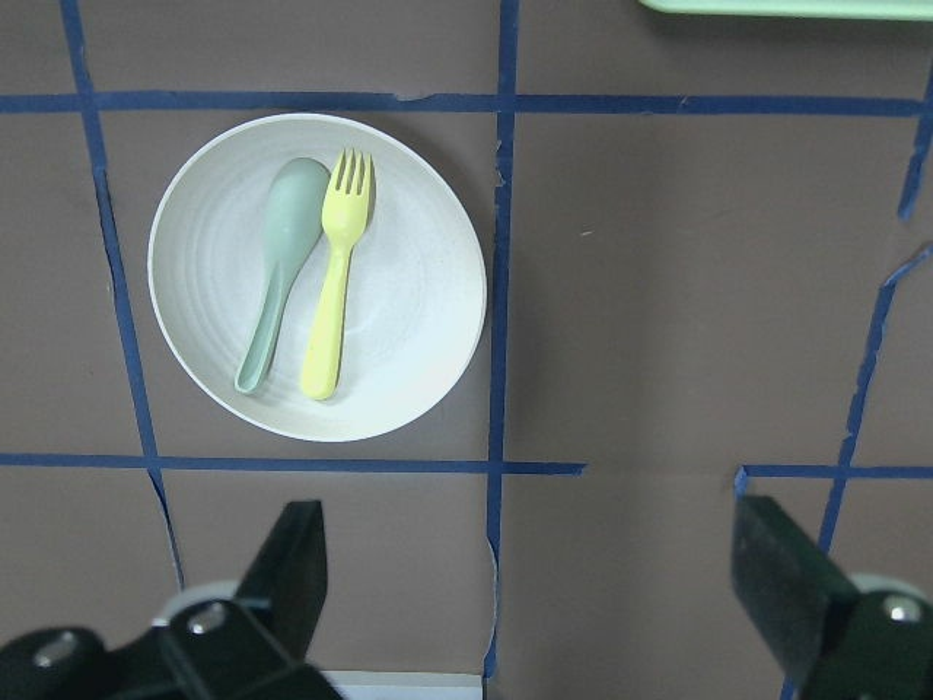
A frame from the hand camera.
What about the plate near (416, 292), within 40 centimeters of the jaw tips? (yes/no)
yes
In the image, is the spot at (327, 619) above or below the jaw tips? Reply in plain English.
In the image, the spot at (327, 619) is below the jaw tips.
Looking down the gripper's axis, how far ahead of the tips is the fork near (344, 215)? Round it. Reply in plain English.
Along the gripper's pointing direction, the fork near (344, 215) lies ahead of the fingertips by 25 centimeters.
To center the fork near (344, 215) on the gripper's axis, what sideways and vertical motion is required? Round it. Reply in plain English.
Aligning the claw with the fork near (344, 215) in the gripper's frame takes 9 centimeters left and 6 centimeters up.
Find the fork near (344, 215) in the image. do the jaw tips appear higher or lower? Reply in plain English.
In the image, the jaw tips appear lower than the fork near (344, 215).
